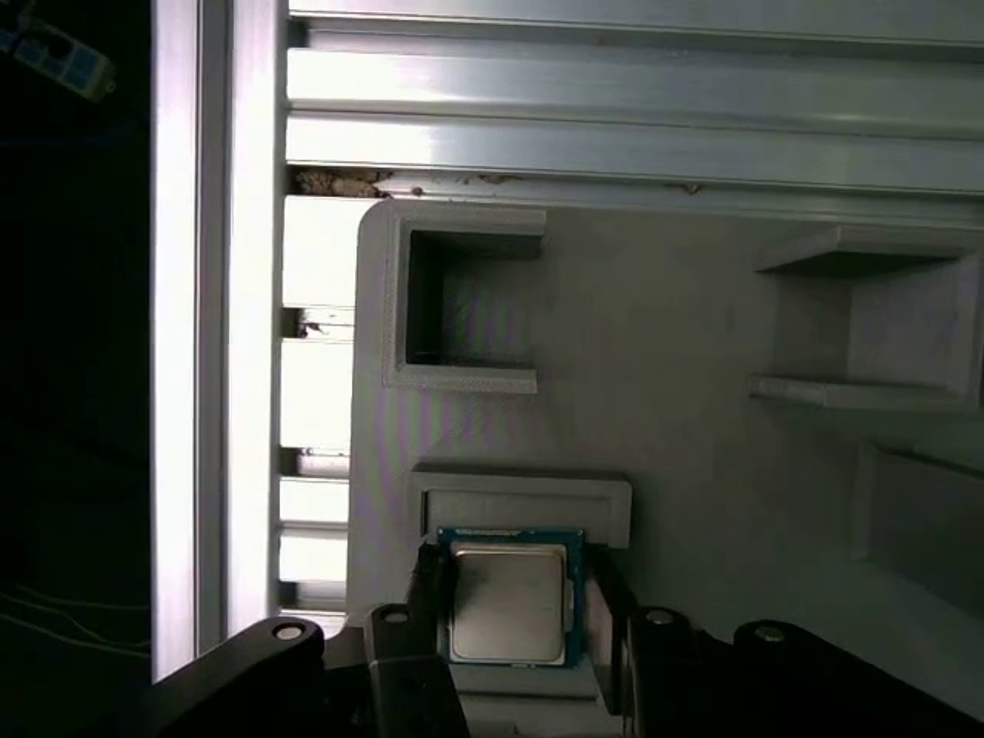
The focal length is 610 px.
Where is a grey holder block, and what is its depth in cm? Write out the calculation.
Pixel: (449, 500)
Edges: (413, 506), (630, 511)
Size in pixels = sqrt((630 - 413)^2 + (511 - 506)^2) = 217 px
True size ≈ 5.6 cm
Distance = focal length * true size / size in pixels = 610 * 5.6 / 217 = 15.7 cm
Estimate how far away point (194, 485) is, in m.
0.173
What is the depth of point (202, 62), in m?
0.166
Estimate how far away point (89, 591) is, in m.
1.044
